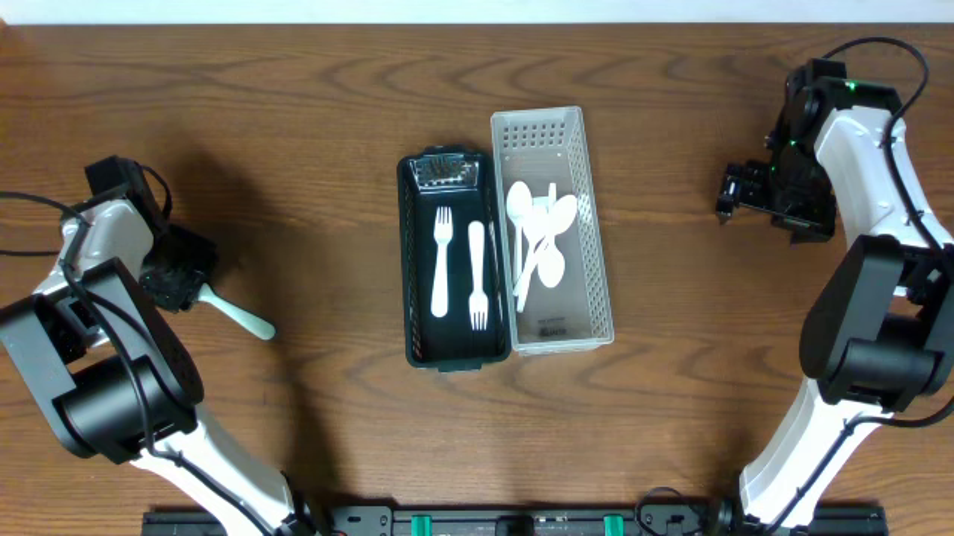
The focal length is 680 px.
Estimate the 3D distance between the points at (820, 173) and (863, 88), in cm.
10.0
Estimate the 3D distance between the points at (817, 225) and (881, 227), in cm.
28.7
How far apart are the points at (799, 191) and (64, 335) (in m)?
0.724
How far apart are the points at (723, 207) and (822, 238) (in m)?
0.116
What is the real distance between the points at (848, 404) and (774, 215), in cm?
30.6
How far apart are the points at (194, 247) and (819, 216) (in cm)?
75.5
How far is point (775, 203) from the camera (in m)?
0.784
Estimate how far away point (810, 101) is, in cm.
64.9
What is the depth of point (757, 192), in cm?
80.6
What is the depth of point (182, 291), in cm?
83.7
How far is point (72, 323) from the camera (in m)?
0.514
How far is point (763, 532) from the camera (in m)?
0.670
